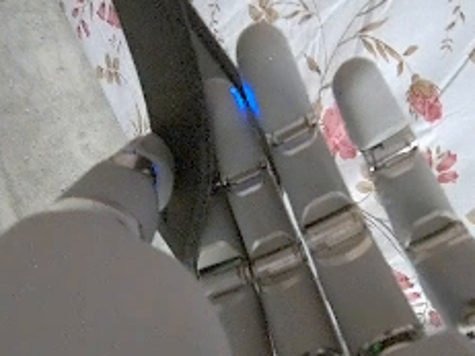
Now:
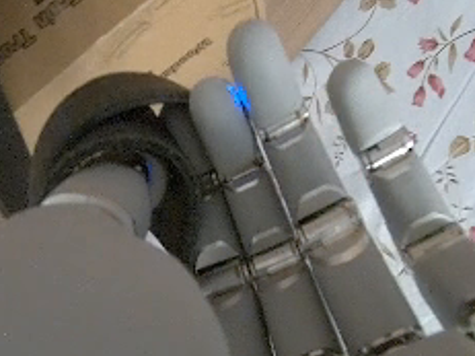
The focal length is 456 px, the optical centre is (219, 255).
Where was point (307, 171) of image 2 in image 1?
moved
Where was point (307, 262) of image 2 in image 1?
moved
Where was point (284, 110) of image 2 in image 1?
moved
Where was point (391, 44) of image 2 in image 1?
out of view
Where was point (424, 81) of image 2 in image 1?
out of view
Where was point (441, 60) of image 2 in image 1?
out of view
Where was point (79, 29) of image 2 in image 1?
out of view
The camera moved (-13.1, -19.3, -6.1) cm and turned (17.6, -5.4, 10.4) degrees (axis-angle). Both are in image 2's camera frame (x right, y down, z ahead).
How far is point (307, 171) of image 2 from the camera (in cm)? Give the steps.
Same point in image 1: it moved, so can't triangulate
Depth by eye ≈ 11.4 cm
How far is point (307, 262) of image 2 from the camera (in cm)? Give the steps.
Same point in image 1: it moved, so can't triangulate
Depth by eye ≈ 11.1 cm
